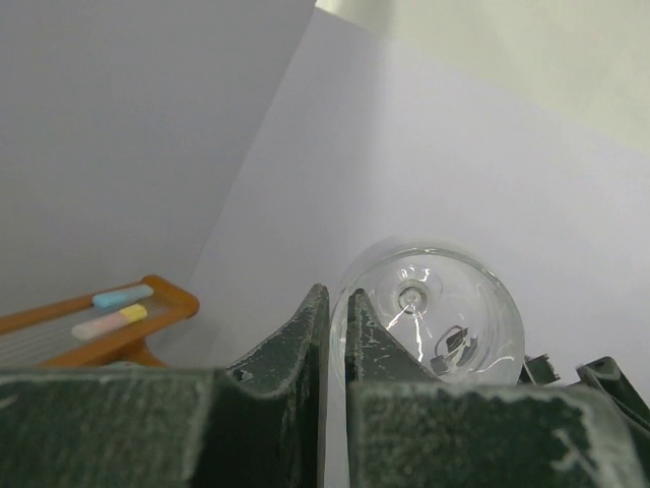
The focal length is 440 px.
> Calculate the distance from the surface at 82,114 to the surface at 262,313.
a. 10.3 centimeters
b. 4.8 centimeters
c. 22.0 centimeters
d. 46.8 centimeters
d
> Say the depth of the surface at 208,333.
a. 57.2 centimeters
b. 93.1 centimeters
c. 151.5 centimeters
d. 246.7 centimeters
b
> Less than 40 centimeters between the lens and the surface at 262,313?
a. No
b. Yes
a
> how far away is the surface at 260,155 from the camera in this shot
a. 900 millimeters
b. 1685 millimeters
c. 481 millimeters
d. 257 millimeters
a
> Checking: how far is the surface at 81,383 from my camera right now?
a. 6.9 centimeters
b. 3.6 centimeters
b
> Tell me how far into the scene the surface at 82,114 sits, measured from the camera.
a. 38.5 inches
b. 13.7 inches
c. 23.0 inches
c
